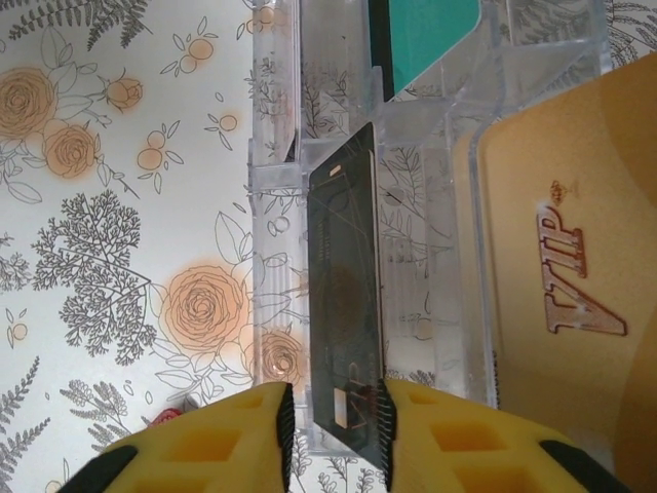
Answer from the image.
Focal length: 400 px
The 3D distance between the surface at x=567, y=249 and the surface at x=206, y=307 comes to 148 mm.
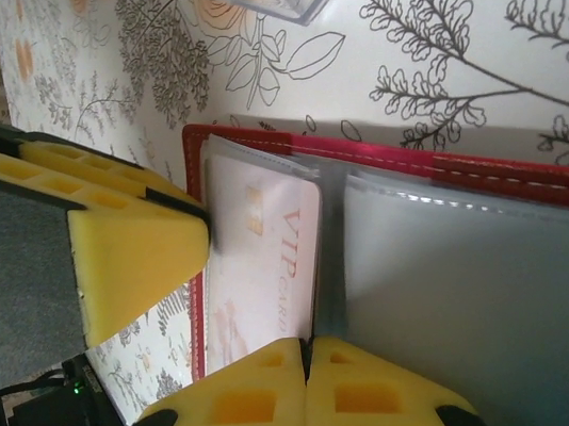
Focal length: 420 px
The 3D distance between the surface at x=392, y=410 and the surface at x=87, y=373 comes to 424 mm.
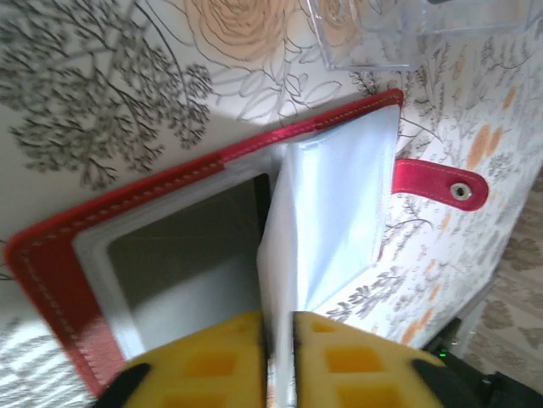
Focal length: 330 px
The 3D distance between the surface at x=186, y=20 and the surface at x=242, y=28 comes to 17 mm.
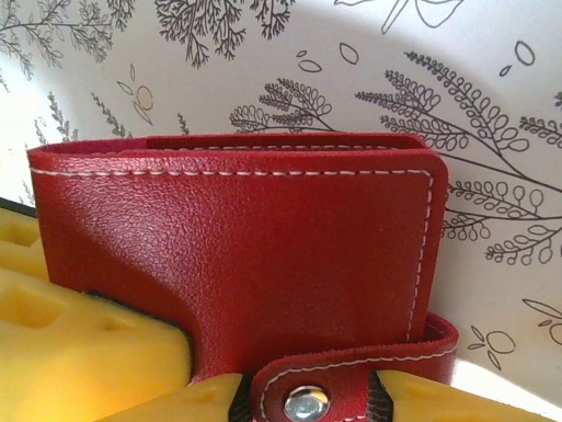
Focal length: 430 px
The 3D distance between the surface at x=233, y=244 and the surface at x=57, y=257 comes to 35 mm.
